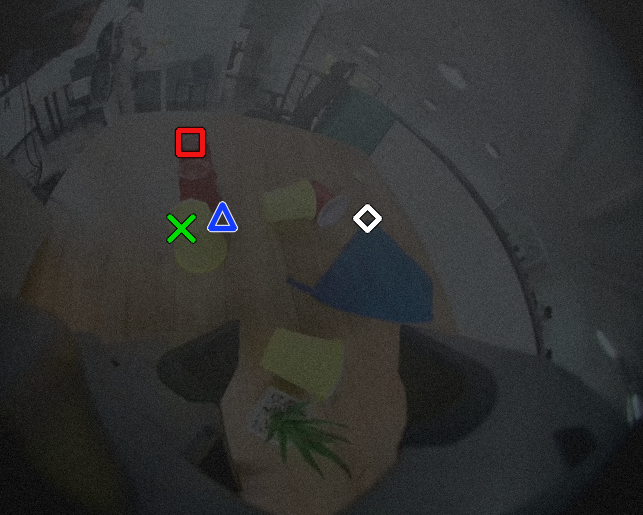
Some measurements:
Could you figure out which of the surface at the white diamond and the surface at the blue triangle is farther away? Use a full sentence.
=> For the surface at the white diamond versus the surface at the blue triangle, the deeper object is the surface at the white diamond.
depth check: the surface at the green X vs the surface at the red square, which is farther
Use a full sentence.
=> Of the pair the surface at the green X and the surface at the red square, the one farther out is the surface at the red square.
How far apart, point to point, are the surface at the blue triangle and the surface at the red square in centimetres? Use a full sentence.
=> As the crow flies, the surface at the blue triangle to the surface at the red square is 13.1 cm.
